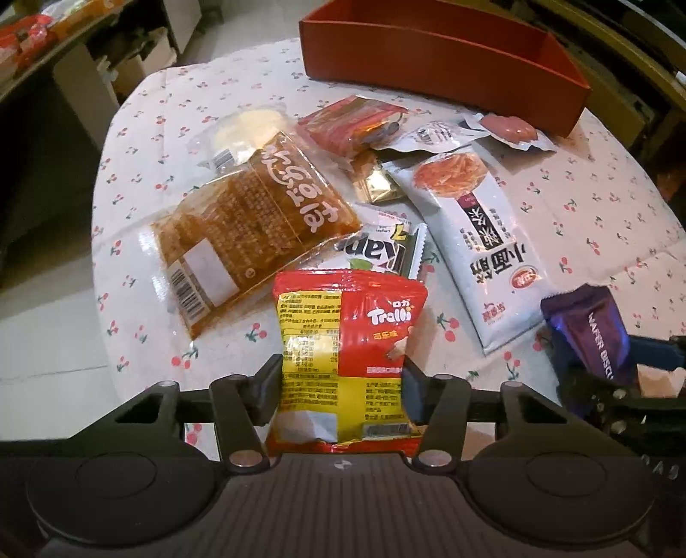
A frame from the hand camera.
[request] I'm trying to figure out if the spot @ (253, 223) or the red candy bag @ (349, 356) is closer to the camera. Which?
[reply] the red candy bag
[request] Estimate how far from the lens the spot at (281, 186) is. No need to be exact.
[reply] 165 mm
[request] Would you say the spot at (553, 292) lies more than 400 mm from where the camera is? Write 1 for yes and 0 for no.
[reply] 0
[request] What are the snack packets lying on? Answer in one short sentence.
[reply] They are lying on a table covered with a white cloth with a small red cherry-like print.
[request] What's the distance to the spot at (375, 309) from the camera position? No need to be exact.
[reply] 143 mm
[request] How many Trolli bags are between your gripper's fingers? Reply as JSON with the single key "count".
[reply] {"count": 1}
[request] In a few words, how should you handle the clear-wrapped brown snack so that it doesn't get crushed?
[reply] Grip gently by the edges.
